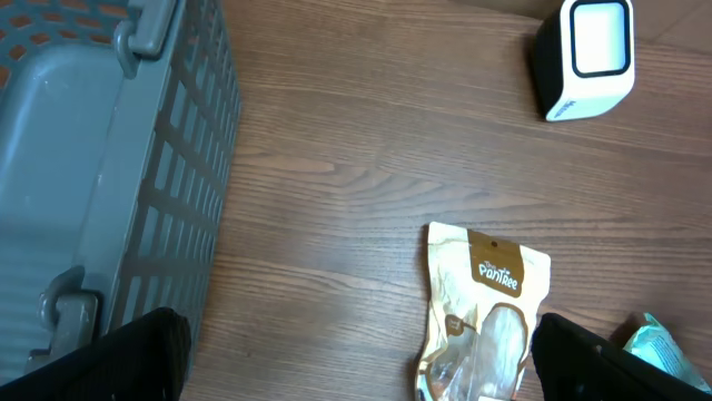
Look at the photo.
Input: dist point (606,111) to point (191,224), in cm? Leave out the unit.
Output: 50.8
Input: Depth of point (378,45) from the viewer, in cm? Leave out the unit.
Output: 45.5
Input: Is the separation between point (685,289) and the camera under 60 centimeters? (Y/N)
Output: Y
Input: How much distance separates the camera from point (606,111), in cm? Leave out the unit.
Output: 46.6
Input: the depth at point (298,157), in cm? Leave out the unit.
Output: 41.7
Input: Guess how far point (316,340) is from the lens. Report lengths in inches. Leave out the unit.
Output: 15.0
